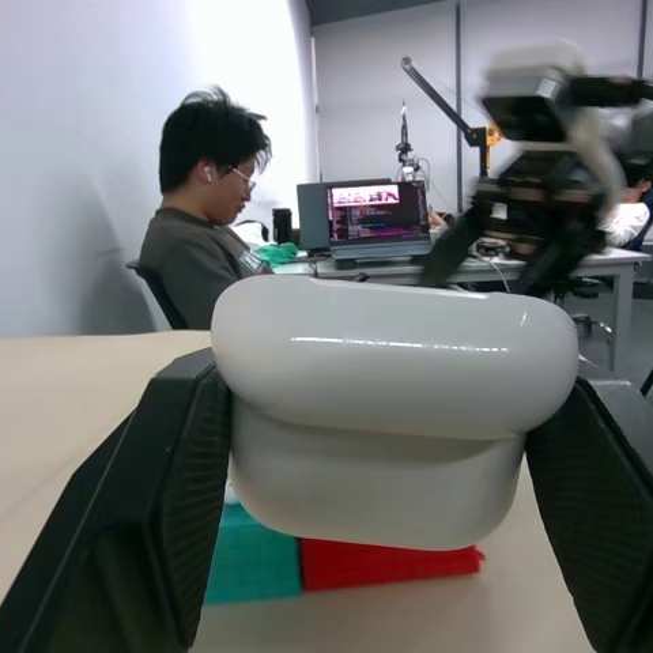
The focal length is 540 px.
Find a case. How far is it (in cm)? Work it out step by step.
Position in the image: (392, 395)
Edges: (233, 401), (532, 428)
Span in the image = √((532 - 233)² + (428 - 401)²) = 300 px
Physical span ≈ 4.5 cm
Depth = focal length · physical span / span in the image = 540 · 4.5 / 300 = 8.1 cm
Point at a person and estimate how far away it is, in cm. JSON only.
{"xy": [208, 219], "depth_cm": 110.1}
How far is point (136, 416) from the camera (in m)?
0.070
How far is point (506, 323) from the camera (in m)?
0.076
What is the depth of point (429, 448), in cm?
8.3
